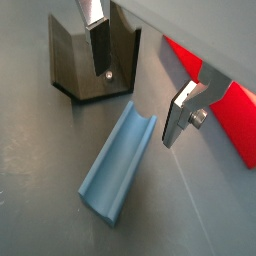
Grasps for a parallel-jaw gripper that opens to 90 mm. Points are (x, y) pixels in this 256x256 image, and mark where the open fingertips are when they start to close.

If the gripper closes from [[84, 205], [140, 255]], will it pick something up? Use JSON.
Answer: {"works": false, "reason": "finger_hits_object"}

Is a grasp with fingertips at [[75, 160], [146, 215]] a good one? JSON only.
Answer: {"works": true}

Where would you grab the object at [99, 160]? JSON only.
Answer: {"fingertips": [[99, 143], [146, 178]]}

